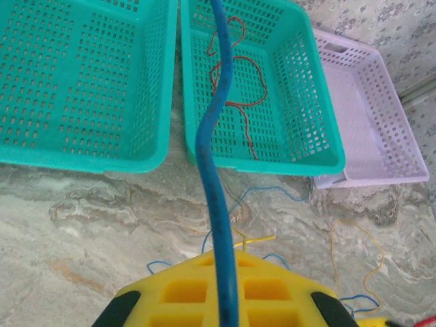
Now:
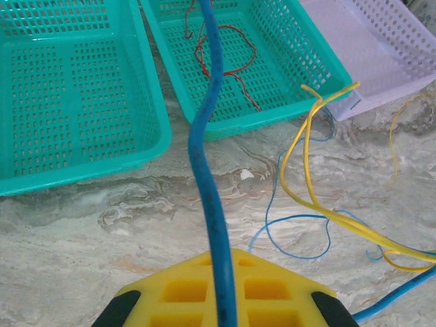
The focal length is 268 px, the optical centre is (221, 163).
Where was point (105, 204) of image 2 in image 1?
[64, 194]
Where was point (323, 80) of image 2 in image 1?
[319, 148]
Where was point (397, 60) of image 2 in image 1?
[380, 150]
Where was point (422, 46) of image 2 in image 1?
[405, 148]
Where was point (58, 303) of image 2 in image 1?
out of view
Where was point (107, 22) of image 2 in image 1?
[136, 6]
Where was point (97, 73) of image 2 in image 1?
[106, 53]
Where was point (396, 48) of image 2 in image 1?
[383, 140]
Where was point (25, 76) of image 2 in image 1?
[25, 23]
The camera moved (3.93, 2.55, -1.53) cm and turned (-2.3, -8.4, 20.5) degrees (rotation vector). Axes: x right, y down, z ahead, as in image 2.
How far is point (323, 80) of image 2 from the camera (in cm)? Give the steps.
In image 1: (319, 148)
Lens distortion: small
Corrected for the turn = (319, 148) rotated by (2.3, 8.4, -20.5) degrees = (352, 93)
Parallax in x = 352 - 323 = 29 px
Pixels from centre = 352 - 221 = 131 px
Depth = (focal length · move right - pixels from centre · move ahead) / parallax = (268 · 3.93 - 131 · (-1.53)) / 29 = (1053.24 - (-200.43)) / 29 = 1253.67 / 29 = 43.2 cm
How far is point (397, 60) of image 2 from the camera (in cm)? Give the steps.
In image 1: (380, 150)
Lens distortion: small
Corrected for the turn = (380, 150) rotated by (2.3, 8.4, -20.5) degrees = (420, 69)
Parallax in x = 420 - 397 = 23 px
Pixels from centre = 420 - 221 = 199 px
Depth = (focal length · move right - pixels from centre · move ahead) / parallax = (268 · 3.93 - 199 · (-1.53)) / 23 = (1053.24 - (-304.47)) / 23 = 1357.71 / 23 = 59.0 cm
